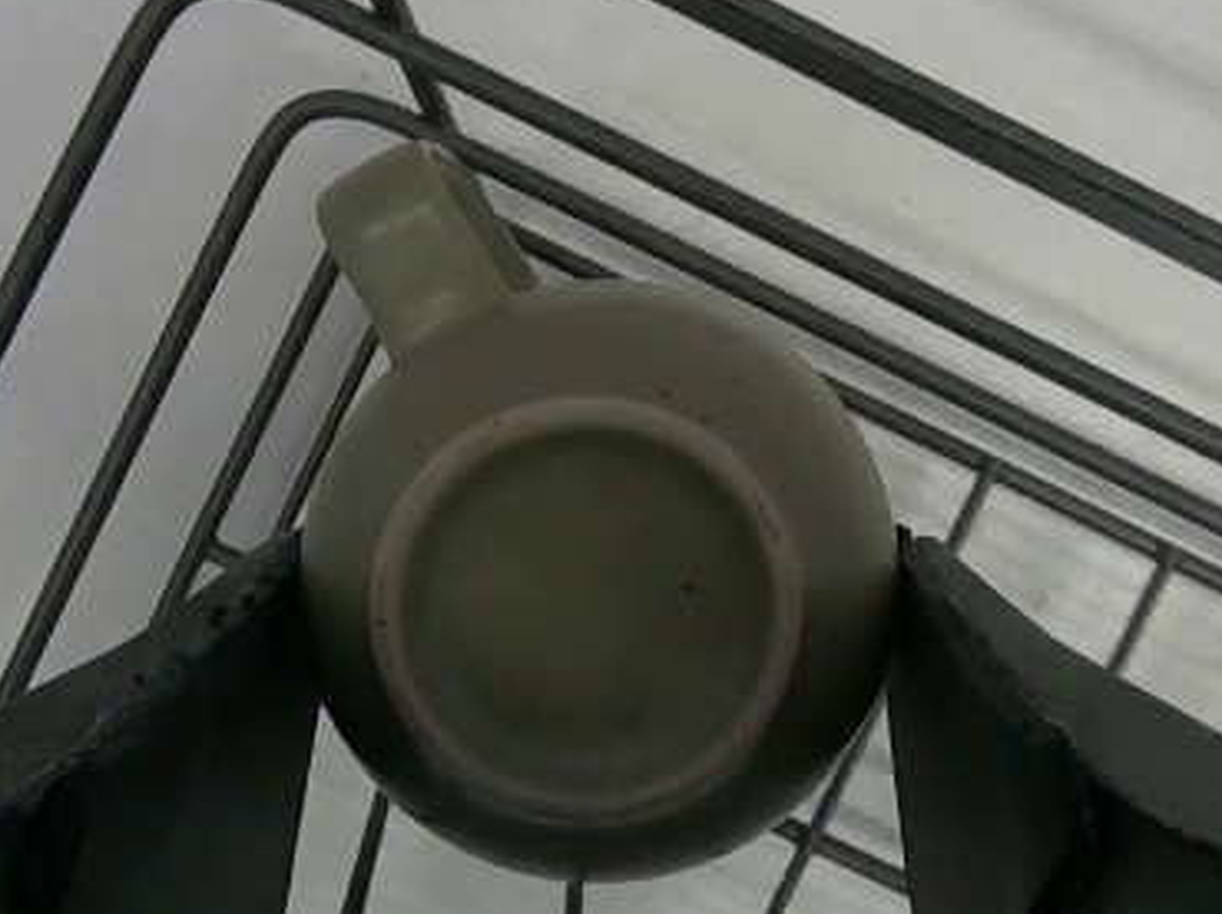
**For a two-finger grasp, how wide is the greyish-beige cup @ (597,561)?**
I'd say 0.058 m.

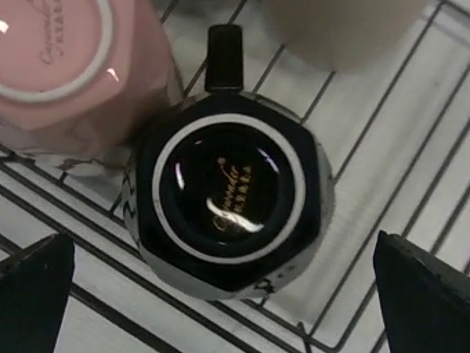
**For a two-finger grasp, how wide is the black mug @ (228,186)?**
I'd say 0.062 m.

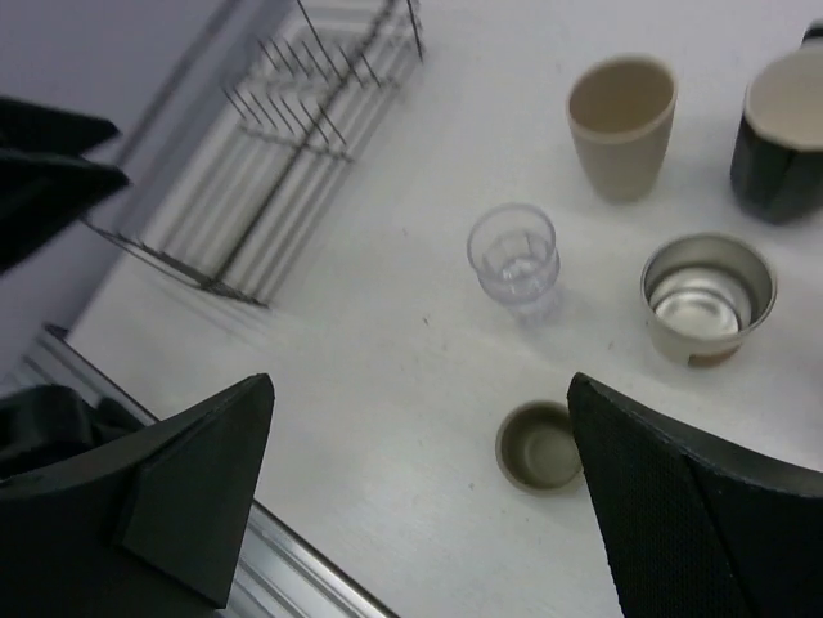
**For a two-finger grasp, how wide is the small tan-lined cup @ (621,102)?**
I'd say 0.069 m.

